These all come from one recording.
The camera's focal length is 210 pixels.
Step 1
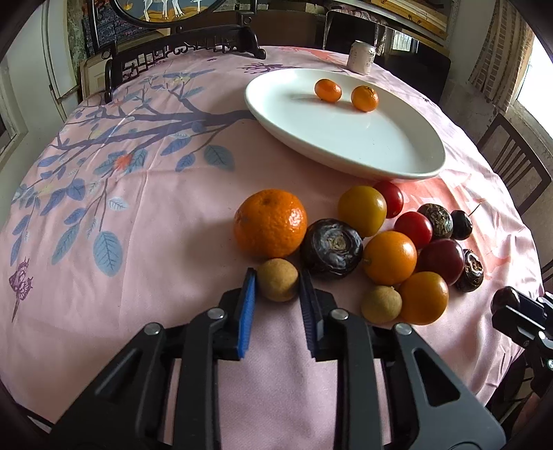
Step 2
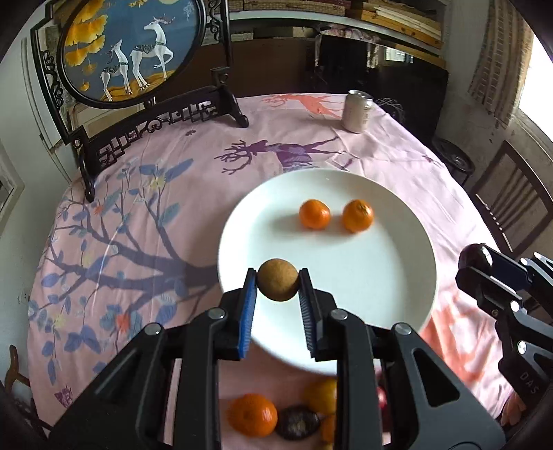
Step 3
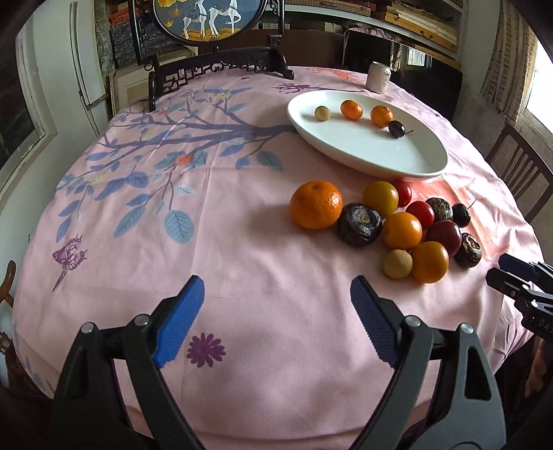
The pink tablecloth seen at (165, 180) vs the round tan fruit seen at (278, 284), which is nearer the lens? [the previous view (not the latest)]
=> That's the round tan fruit.
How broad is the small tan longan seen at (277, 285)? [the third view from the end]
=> Around 22 millimetres, I'd say.
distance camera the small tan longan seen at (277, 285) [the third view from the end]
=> Roughly 107 millimetres.
